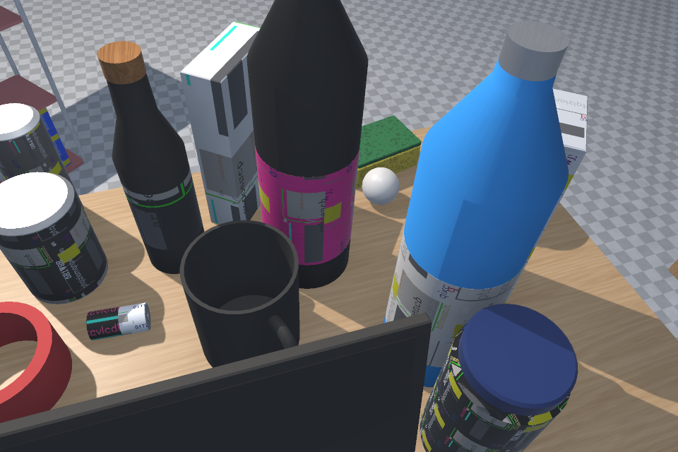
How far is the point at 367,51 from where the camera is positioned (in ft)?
7.32

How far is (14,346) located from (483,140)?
0.44 m

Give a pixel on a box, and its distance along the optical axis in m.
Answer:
(224,123), 0.456 m

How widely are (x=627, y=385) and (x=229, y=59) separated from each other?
0.46 metres

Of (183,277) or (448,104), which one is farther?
(448,104)

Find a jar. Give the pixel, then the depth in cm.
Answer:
[499, 383], 30.6 cm

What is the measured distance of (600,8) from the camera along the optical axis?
8.538 feet

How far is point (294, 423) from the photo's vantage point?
0.30 metres

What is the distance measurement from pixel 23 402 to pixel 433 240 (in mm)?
338

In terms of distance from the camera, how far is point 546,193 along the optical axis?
0.944 ft

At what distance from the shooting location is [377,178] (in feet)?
1.89

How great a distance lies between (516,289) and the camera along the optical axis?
535mm

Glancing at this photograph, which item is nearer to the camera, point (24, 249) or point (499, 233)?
point (499, 233)

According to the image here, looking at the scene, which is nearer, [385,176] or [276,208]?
[276,208]

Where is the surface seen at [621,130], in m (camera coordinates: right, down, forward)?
(1.061, -0.360, 1.947)

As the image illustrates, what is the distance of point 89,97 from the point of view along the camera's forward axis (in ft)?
6.31

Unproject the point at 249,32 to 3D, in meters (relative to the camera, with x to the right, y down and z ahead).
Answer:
(-0.083, -0.179, 0.478)

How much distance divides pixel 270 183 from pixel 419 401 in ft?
0.68

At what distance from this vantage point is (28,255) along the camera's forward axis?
43.6 cm
